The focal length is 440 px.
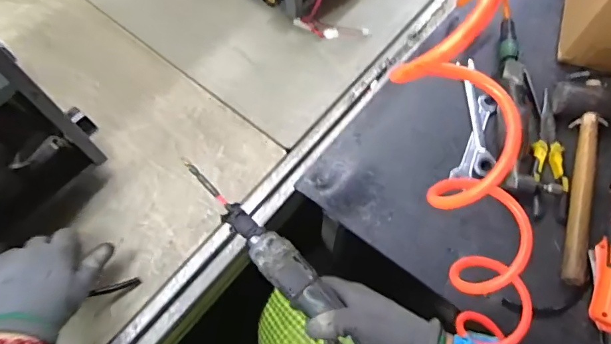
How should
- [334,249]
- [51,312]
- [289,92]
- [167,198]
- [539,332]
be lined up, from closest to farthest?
[51,312], [539,332], [167,198], [289,92], [334,249]

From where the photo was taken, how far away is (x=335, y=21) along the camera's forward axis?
735 mm

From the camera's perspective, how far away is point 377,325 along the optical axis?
41.3 cm

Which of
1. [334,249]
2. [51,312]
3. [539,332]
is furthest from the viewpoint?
[334,249]

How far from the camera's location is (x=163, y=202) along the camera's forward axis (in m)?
0.60

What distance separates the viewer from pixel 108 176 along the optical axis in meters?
0.63

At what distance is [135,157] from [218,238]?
0.565ft

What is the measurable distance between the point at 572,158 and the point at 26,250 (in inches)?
26.73

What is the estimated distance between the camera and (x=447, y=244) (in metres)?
0.56

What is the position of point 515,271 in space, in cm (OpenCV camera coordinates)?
(16.7, 7.9, 33.3)

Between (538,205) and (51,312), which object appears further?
(538,205)

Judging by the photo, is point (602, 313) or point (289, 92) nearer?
point (602, 313)

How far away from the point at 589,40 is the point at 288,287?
0.55 meters

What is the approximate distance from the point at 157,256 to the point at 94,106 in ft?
0.78

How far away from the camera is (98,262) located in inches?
20.37

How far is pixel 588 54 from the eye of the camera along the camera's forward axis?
24.44 inches

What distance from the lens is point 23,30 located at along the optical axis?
0.71 m

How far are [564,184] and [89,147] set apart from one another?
61.7 centimetres

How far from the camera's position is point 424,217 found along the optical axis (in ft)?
1.89

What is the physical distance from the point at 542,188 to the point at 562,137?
0.11m

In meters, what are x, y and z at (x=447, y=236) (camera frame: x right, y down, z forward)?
(0.191, 0.086, 0.568)

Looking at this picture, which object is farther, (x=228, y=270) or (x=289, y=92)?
(x=289, y=92)

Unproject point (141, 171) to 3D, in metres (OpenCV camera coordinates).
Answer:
(-0.220, 0.000, 0.627)
